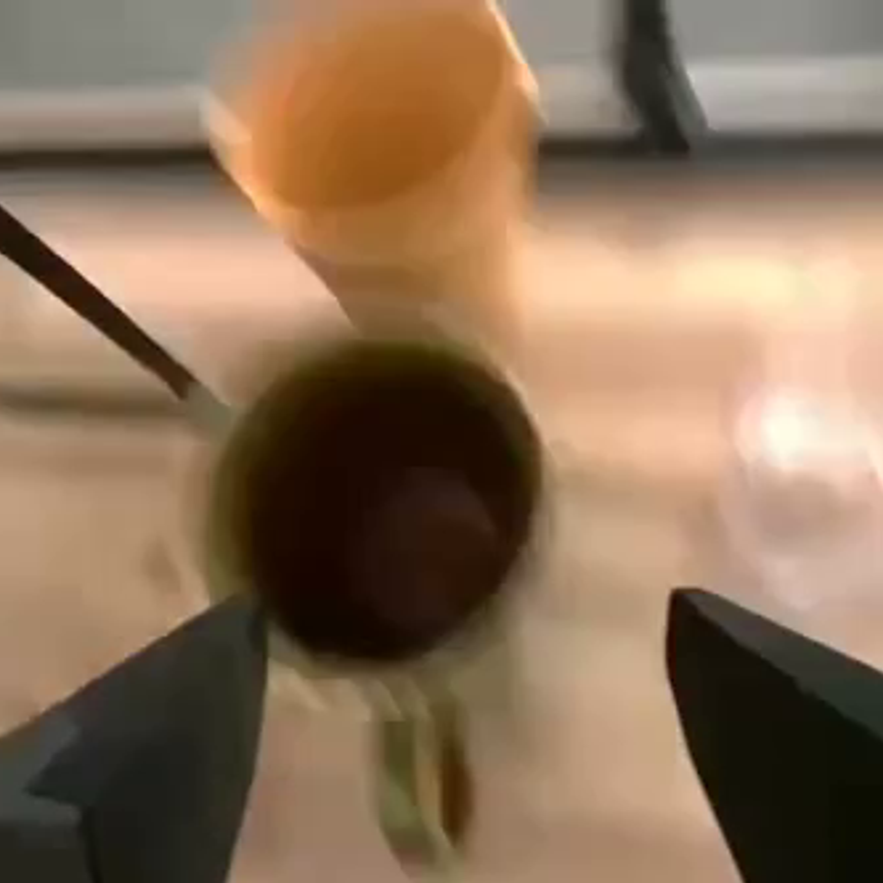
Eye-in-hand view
Q: Distance from the jaw tips to the pale orange cup along the approach axis? Give it in cm. Round it.
A: The pale orange cup is 18 centimeters ahead.
